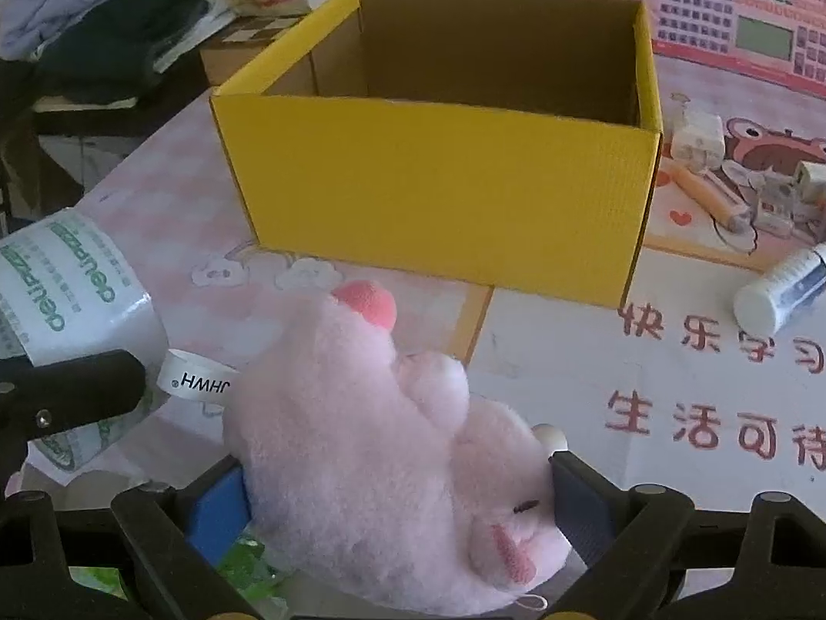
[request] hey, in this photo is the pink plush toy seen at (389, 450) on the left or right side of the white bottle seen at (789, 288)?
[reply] left
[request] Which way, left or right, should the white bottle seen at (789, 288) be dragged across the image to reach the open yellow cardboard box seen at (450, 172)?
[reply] left
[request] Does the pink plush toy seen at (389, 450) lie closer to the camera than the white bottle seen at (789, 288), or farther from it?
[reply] closer
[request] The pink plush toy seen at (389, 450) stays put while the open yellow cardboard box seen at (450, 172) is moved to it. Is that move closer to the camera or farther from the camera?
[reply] closer
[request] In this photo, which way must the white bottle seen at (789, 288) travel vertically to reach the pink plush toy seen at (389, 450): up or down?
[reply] down
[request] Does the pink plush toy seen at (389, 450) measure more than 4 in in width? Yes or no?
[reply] no
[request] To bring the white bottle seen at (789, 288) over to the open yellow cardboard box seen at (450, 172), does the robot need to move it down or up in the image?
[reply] up
